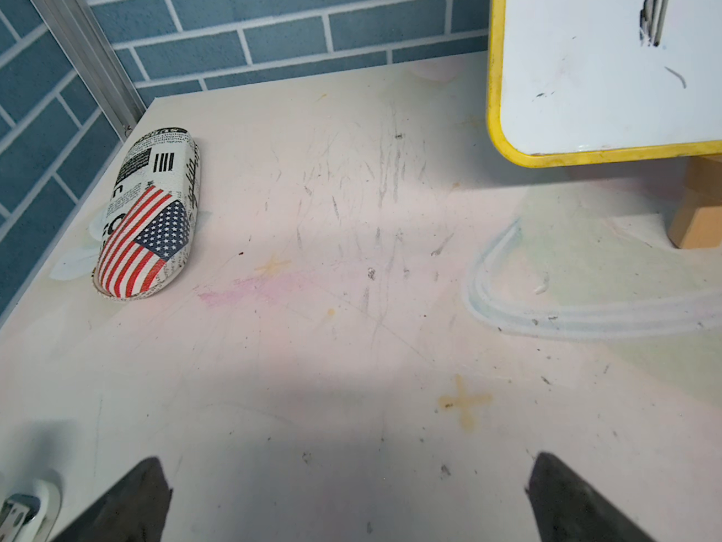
**Question:** Jaw opening for the flag-printed pouch at [150, 215]? Measure in meters. Leave out the unit.
**Answer:** 0.059

**Question:** What's the camera depth reading for the wooden block at [702, 222]? Measure in meters. Leave out the unit.
**Answer:** 0.184

**Question:** Estimate how far from the lens the flag-printed pouch at [150, 215] is. Measure in meters. Leave out the unit.
**Answer:** 0.235

